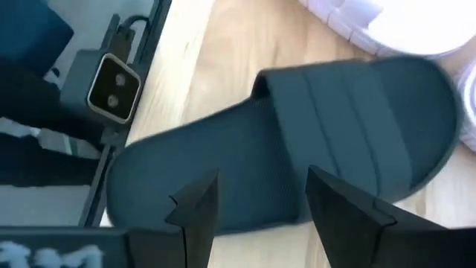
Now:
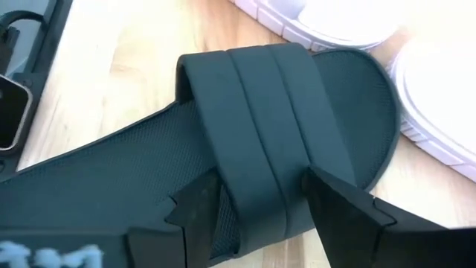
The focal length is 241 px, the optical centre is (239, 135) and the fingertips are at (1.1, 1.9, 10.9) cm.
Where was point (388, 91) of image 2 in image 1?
[451, 100]
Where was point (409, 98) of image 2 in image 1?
[474, 109]
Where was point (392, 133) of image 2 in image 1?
[449, 140]
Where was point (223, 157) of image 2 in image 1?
[293, 150]
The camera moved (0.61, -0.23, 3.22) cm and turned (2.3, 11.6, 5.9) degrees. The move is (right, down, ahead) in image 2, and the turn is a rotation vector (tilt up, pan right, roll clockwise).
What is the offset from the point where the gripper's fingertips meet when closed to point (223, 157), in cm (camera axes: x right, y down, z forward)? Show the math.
In image 1: (293, 150)
Lens distortion: too large to triangulate
Estimated depth ≈ 10.1 cm
Right of the camera = (x - centre x) × depth / focal length = (223 - 239) × 10.1 / 241 = -0.7 cm
Down from the camera = (y - centre y) × depth / focal length = (157 - 135) × 10.1 / 241 = 0.9 cm
From the fingertips = (right, down, depth) - fingertips = (-0.7, 0.9, 10.1) - (1.1, 1.9, 10.9) = (-1.8, -1.0, -0.8) cm
Between the fingers? maybe
